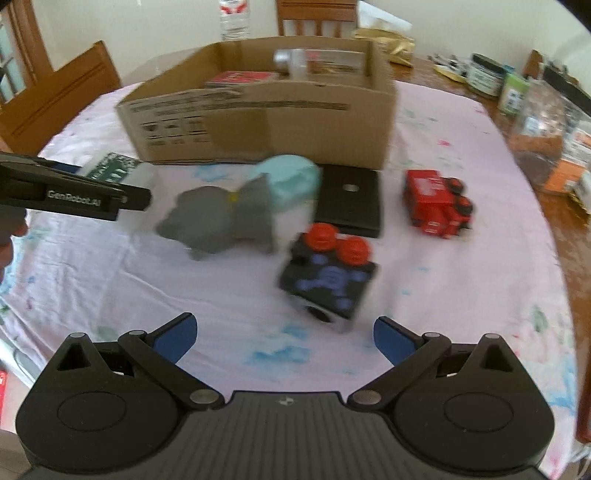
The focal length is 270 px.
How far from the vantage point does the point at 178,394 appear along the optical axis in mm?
55

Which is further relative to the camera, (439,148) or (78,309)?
(439,148)

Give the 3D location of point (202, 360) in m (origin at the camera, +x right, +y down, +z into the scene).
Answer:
(-0.048, 0.062, 0.146)

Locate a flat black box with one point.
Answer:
[350, 199]

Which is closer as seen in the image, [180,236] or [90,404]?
[90,404]

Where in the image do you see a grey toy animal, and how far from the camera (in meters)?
[218, 218], 0.160 meters

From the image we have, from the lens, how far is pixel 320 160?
0.723ft

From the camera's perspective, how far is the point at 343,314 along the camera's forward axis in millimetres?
131

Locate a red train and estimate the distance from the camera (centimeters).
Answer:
(435,203), 17.0 centimeters

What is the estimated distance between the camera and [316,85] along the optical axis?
0.165 m

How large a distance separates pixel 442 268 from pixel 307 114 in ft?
0.485

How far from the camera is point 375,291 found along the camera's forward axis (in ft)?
0.540

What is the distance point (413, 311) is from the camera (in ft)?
0.508

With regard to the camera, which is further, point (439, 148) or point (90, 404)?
point (439, 148)

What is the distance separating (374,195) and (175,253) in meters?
0.154

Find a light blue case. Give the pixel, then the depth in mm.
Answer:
(295, 181), 195 mm

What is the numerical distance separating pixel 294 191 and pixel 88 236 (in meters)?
0.192

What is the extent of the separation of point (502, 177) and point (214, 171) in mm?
302

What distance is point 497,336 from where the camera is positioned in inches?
2.87

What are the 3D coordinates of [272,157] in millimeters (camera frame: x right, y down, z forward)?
(-11, -77, 213)

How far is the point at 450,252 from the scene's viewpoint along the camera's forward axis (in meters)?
0.176
